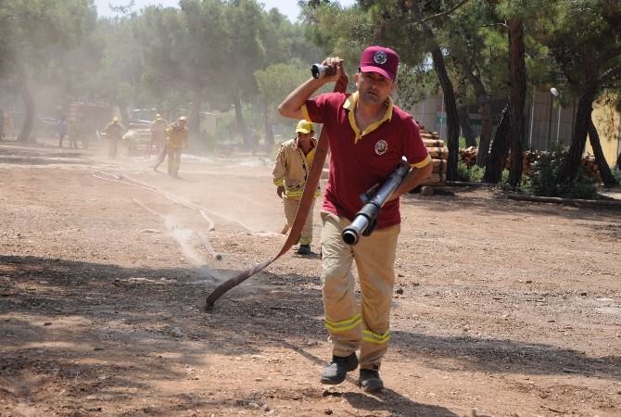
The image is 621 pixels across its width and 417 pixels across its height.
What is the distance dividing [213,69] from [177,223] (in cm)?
4913

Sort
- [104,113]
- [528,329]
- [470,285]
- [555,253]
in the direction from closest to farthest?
[528,329]
[470,285]
[555,253]
[104,113]

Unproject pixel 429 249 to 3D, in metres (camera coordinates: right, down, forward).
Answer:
(1.65, 0.57, 13.55)

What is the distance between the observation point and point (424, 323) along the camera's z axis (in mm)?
8188

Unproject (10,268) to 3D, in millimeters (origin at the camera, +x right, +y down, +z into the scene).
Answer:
(-2928, 584, 9570)

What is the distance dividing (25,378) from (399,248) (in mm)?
8776

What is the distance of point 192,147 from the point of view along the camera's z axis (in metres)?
55.2

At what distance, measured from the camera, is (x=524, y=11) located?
19391 mm

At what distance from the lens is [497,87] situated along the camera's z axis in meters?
32.7

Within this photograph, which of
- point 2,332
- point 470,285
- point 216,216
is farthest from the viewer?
point 216,216

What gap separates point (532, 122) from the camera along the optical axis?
42.0m

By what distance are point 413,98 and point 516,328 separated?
28570 millimetres

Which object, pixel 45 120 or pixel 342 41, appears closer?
pixel 342 41

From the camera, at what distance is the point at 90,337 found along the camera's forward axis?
6.27 meters

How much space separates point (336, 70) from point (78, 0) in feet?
177

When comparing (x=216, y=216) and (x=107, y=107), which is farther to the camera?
(x=107, y=107)

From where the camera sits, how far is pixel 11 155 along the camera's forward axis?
38.5 metres

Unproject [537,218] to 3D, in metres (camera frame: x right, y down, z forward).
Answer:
(4.57, 0.20, 19.77)

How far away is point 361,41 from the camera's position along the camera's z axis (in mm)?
25234

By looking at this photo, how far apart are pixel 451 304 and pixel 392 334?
180 cm

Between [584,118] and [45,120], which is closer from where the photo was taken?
[584,118]

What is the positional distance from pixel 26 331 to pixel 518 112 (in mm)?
19886

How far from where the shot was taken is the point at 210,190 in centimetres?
2314
